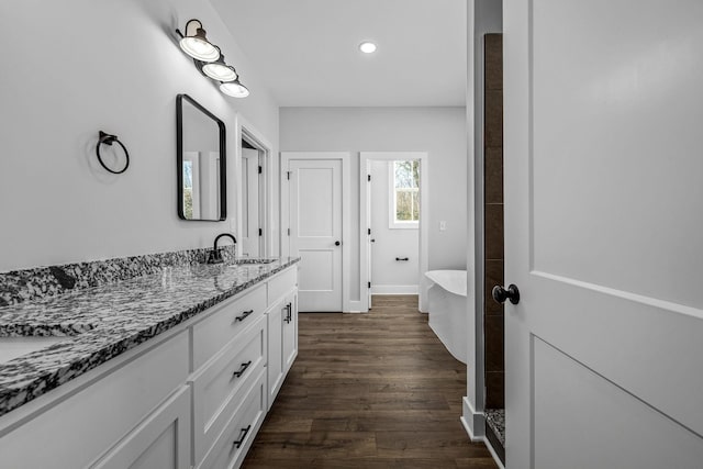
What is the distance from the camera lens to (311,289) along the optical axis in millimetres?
4258

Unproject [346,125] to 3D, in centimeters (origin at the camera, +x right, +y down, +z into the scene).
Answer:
(-7, -143, 423)

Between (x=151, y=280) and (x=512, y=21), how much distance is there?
1692mm

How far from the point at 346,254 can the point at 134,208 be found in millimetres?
2909

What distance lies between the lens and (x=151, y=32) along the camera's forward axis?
1.61 metres

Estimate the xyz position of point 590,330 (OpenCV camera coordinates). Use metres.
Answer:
(0.53, 0.21, 0.72)

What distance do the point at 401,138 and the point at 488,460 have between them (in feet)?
11.8

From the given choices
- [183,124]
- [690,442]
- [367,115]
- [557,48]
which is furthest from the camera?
[367,115]

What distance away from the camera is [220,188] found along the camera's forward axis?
7.97 ft

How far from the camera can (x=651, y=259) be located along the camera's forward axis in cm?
58

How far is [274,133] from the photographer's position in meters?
3.99

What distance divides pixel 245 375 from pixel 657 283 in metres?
1.41

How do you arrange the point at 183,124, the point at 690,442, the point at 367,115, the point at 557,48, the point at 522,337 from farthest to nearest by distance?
the point at 367,115
the point at 183,124
the point at 522,337
the point at 557,48
the point at 690,442

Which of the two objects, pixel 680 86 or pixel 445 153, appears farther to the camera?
pixel 445 153

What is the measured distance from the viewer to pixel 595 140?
70 cm

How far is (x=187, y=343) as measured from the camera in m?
0.91

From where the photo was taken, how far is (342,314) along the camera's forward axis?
4117mm

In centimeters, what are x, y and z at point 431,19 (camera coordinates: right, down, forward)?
(61, -164, 245)

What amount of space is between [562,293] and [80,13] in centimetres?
186

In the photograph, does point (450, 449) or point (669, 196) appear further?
point (450, 449)

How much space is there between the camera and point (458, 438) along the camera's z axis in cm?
168

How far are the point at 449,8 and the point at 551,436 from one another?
264cm

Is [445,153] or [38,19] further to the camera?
[445,153]
